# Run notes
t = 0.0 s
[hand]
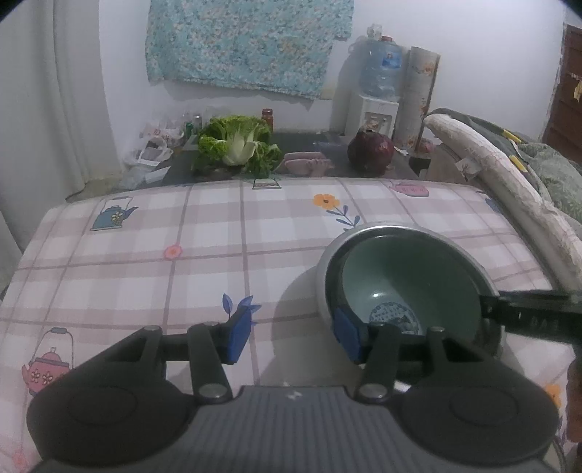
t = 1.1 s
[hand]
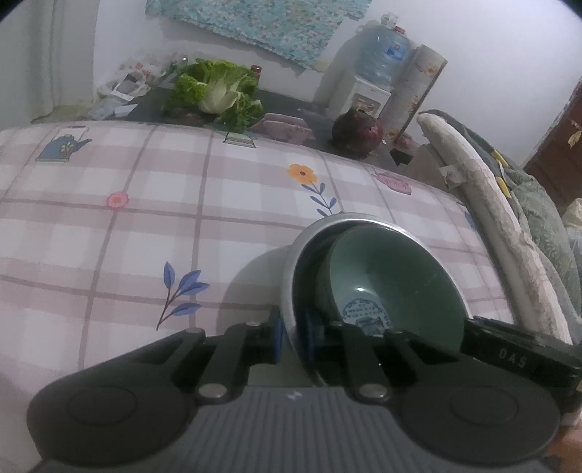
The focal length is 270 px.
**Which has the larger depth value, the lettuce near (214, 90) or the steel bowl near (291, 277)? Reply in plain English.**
The more distant is the lettuce.

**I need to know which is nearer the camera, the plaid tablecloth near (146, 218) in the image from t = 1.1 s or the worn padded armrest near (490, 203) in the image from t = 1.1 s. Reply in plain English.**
The plaid tablecloth, it seems.

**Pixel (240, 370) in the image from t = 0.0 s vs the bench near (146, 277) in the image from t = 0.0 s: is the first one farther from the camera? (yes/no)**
No.

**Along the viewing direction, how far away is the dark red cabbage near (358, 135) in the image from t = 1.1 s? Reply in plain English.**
About 45.4 cm from the camera.

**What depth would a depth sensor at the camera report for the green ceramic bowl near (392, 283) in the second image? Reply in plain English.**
Around 21.5 cm.

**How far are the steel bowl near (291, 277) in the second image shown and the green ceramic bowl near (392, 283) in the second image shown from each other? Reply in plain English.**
The distance is about 10.8 cm.

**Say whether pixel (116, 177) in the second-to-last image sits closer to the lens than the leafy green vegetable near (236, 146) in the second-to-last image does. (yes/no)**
No.

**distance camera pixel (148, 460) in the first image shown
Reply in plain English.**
The depth is 3.3 cm.

